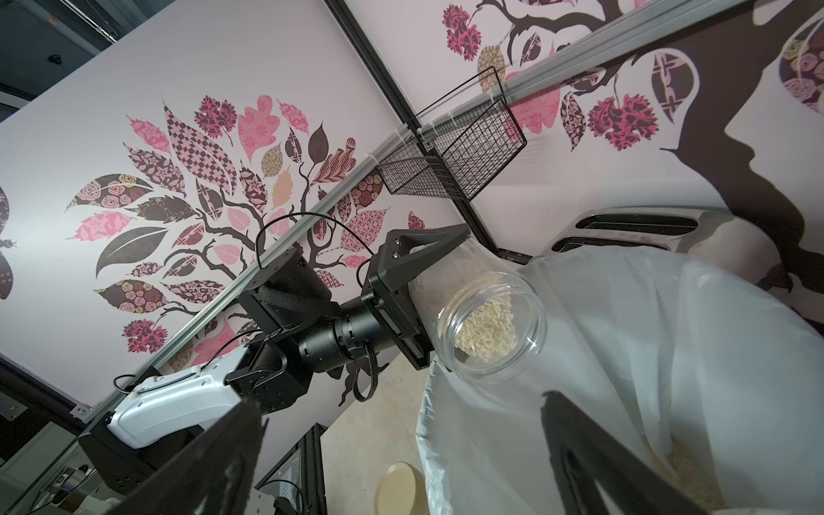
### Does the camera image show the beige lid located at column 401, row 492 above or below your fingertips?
Below

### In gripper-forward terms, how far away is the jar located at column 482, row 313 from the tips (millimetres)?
96 mm

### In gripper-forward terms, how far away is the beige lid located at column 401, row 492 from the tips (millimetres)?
163 mm

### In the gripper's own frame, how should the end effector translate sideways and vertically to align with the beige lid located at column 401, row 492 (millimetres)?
Left: 2 mm; down: 392 mm

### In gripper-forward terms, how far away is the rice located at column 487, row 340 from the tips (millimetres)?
90 mm

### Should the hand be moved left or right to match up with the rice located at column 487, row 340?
Right

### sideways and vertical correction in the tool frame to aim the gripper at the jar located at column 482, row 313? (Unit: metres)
Right: 0.054 m; down: 0.038 m

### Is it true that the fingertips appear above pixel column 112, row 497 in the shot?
Yes

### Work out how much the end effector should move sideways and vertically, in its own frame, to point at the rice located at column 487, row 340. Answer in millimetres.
Right: 58 mm; down: 54 mm

